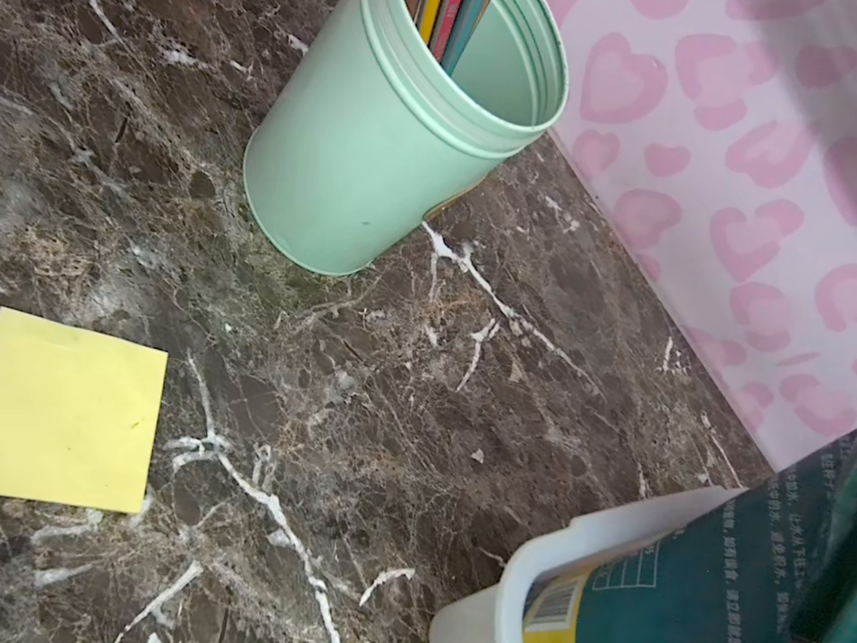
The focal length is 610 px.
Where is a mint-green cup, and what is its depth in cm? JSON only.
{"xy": [381, 135], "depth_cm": 27.9}
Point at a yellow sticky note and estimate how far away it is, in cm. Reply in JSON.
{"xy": [68, 399], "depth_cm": 28.0}
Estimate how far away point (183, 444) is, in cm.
31.2
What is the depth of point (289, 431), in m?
0.345
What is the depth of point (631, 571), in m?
0.279
